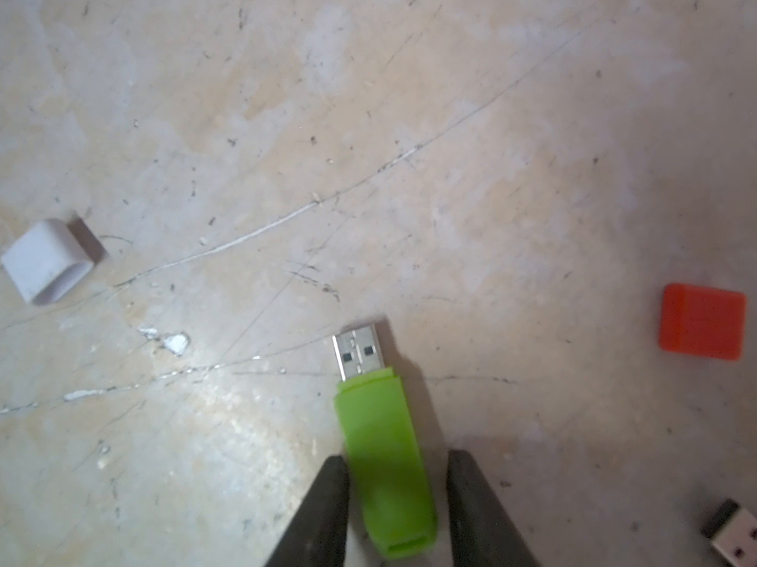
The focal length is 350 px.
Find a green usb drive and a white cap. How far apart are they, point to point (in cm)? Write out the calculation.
Green usb drive: pixel (370, 404), depth ~ 9.2 cm
White cap: pixel (48, 262), depth ~ 10.0 cm
Gap in the image plane ~ 9.9 cm
Depth gap = 10.0 - 9.2 = 0.8 cm
Total distance = sqrt(gap in the image plane**2 + depth gap**2) = sqrt(9.9**2 + 0.8**2) = 9.9 cm
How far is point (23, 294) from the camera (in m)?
0.10
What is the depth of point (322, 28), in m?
0.11
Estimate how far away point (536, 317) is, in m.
0.10
